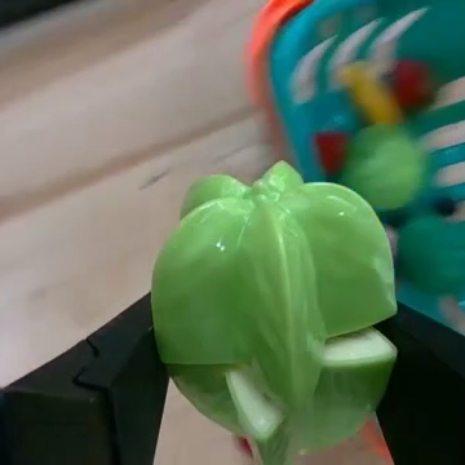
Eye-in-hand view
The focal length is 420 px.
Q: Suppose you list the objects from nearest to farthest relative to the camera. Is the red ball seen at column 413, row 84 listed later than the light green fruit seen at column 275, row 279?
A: yes
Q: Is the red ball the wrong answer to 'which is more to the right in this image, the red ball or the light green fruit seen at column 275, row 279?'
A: no
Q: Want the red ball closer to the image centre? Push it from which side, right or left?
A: right
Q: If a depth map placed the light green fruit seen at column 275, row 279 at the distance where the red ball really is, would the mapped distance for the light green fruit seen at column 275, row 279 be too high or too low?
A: too high
